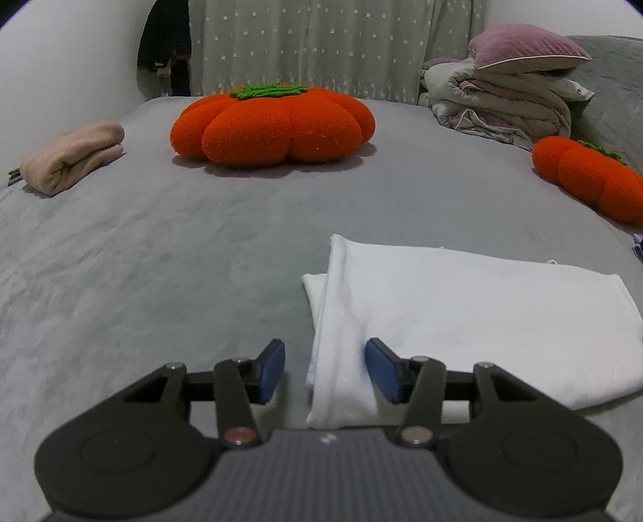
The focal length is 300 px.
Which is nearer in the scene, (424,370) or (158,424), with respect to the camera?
(158,424)

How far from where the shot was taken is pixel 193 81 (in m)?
1.945

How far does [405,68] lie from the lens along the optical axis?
1.875m

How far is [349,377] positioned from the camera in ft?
0.462

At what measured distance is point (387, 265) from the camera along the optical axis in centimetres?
22.5

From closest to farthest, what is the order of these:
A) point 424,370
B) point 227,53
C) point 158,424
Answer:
point 158,424 → point 424,370 → point 227,53

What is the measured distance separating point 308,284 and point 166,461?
18.2cm

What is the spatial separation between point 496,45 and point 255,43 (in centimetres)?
195.2

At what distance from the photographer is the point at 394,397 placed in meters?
0.104

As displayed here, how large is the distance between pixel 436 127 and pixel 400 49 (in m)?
1.597

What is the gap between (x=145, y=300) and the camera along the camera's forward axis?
0.209 metres

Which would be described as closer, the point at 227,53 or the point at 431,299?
the point at 431,299

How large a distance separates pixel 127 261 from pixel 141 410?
0.239 metres

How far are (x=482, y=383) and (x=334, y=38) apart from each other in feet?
8.133

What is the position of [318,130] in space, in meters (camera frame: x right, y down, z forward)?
(-0.015, -0.216, 0.404)

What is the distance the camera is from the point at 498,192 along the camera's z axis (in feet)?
1.450

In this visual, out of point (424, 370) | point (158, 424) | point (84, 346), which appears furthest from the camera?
point (84, 346)

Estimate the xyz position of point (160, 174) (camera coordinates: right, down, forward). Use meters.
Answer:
(-0.270, -0.165, 0.407)

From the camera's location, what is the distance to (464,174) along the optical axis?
19.16 inches

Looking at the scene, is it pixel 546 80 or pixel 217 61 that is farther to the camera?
pixel 217 61

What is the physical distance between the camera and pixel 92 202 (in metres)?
0.340

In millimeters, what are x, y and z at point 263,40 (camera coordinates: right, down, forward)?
(-507, -1850, 1762)

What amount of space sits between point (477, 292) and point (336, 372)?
0.446ft
